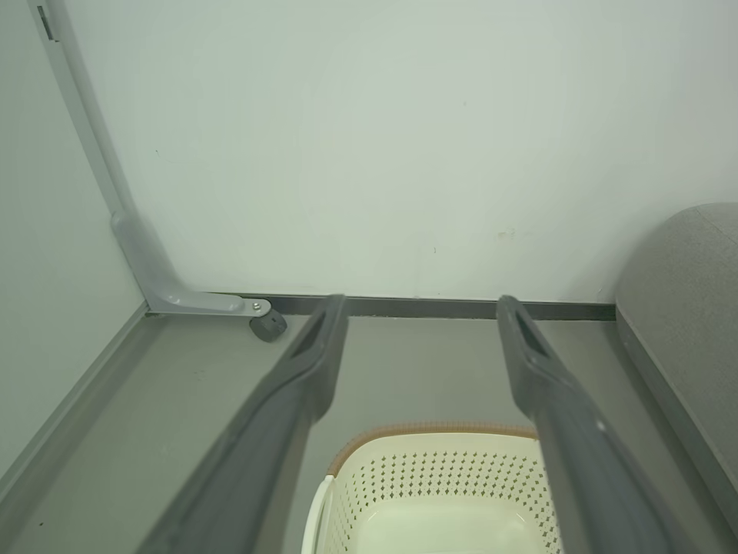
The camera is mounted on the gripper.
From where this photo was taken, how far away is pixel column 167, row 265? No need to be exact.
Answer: I'd estimate 76 centimetres.
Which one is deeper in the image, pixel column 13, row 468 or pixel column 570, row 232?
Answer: I think pixel column 570, row 232.
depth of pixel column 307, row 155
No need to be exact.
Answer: Looks like 61 centimetres.
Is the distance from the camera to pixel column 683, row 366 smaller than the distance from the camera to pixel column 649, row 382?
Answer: Yes.
